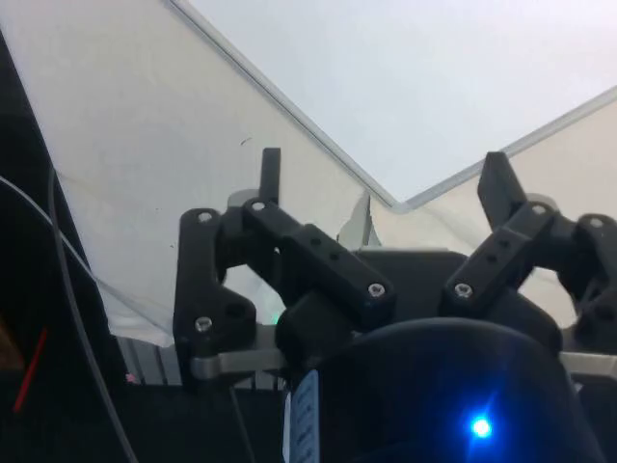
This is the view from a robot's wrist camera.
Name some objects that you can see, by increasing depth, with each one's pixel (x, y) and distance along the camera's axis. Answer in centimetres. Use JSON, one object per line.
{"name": "whiteboard", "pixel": [411, 95], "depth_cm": 59.1}
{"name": "red stick", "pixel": [26, 382], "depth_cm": 107.7}

